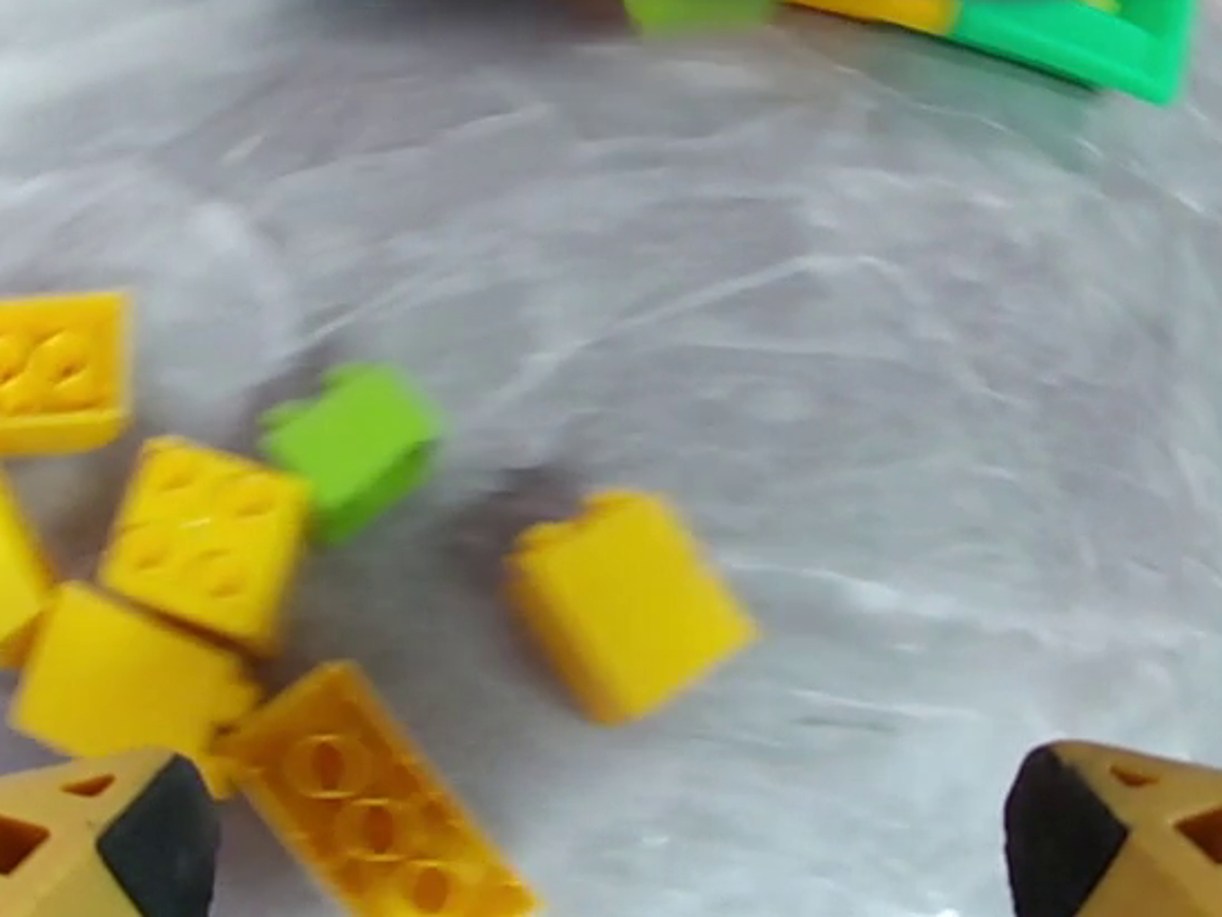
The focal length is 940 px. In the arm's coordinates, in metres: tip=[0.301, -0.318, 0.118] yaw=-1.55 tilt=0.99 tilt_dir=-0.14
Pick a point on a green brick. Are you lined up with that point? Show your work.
Green brick: at (360, 438)
Going straight down, the gripper lands at: (502, 806)
Error right in the picture ≈ -0.036 m
Error up in the picture ≈ 0.071 m
Picture right, in the arm's axes = (cos(yaw), sin(yaw)) = (cos(-1.55), sin(-1.55)) = (0.021, -1.000)
Picture up, in the arm's axes = (-sin(yaw), cos(yaw)) = (1.000, 0.021)
Move = error right * picture right + error up * picture up = -0.036 * (0.021, -1.000) + 0.071 * (1.000, 0.021) = (0.070, 0.037) m
New position = tip + move = (0.301, -0.318) + (0.070, 0.037) = (0.371, -0.281) m
Distance to move = sqrt(0.070^2 + 0.037^2) = 0.079 m
Lined up (within 0.02 m)? 0.079 >= 0.02, so no
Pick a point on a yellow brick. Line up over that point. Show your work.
Yellow brick: at (32, 373)
Going straight down, the gripper lands at: (502, 806)
Error right in the picture ≈ -0.115 m
Error up in the picture ≈ 0.079 m
Picture right, in the arm's axes = (cos(yaw), sin(yaw)) = (cos(-1.55), sin(-1.55)) = (0.021, -1.000)
Picture up, in the arm's axes = (-sin(yaw), cos(yaw)) = (1.000, 0.021)
Move = error right * picture right + error up * picture up = -0.115 * (0.021, -1.000) + 0.079 * (1.000, 0.021) = (0.077, 0.117) m
New position = tip + move = (0.301, -0.318) + (0.077, 0.117) = (0.378, -0.201) m
Distance to move = sqrt(0.077^2 + 0.117^2) = 0.140 m
Lined up to begin with (within 0.02 m)? 0.140 >= 0.02, so no
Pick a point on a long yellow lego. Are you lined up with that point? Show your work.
Long yellow lego: at (119, 679)
Going straight down, the gripper lands at: (502, 806)
Error right in the picture ≈ -0.079 m
Error up in the picture ≈ 0.016 m
Picture right, in the arm's axes = (cos(yaw), sin(yaw)) = (cos(-1.55), sin(-1.55)) = (0.021, -1.000)
Picture up, in the arm's axes = (-sin(yaw), cos(yaw)) = (1.000, 0.021)
Move = error right * picture right + error up * picture up = -0.079 * (0.021, -1.000) + 0.016 * (1.000, 0.021) = (0.014, 0.079) m
New position = tip + move = (0.301, -0.318) + (0.014, 0.079) = (0.315, -0.239) m
Distance to move = sqrt(0.014^2 + 0.079^2) = 0.080 m
Lined up (within 0.02 m)? 0.080 >= 0.02, so no
